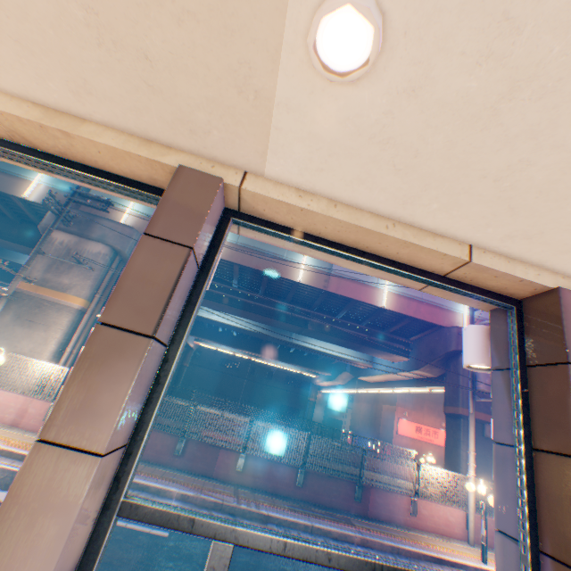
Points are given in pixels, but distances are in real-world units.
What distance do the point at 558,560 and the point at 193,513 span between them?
2126 mm

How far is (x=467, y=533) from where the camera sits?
10.8m

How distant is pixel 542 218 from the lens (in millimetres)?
1771

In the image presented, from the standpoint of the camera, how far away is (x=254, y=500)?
29.8 ft

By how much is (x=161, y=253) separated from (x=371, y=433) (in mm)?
38473

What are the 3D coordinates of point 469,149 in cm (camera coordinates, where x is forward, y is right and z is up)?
(149, 96, 71)

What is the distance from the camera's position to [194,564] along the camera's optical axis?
552 centimetres

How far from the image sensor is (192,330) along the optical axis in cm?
3344

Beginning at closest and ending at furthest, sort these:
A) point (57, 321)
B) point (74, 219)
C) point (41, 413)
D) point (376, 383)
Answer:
point (41, 413) → point (57, 321) → point (74, 219) → point (376, 383)

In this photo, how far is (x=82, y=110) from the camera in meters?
1.91

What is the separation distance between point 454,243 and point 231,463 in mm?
11323

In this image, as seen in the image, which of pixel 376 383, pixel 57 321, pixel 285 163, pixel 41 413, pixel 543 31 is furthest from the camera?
pixel 376 383

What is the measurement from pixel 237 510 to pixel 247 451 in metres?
2.60

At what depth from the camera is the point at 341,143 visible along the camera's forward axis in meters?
1.65

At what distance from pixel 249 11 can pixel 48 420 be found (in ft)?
6.62

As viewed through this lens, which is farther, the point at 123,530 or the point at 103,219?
the point at 103,219

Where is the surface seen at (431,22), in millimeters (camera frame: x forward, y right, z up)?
(1080, 552, 994)

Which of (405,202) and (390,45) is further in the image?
(405,202)

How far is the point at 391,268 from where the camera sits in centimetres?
229

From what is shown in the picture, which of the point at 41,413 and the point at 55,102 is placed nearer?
the point at 55,102

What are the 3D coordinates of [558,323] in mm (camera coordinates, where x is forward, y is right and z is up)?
(2039, 1947, -271)

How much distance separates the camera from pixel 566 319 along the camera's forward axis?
2.02 metres

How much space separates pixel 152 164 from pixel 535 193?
2.41 meters
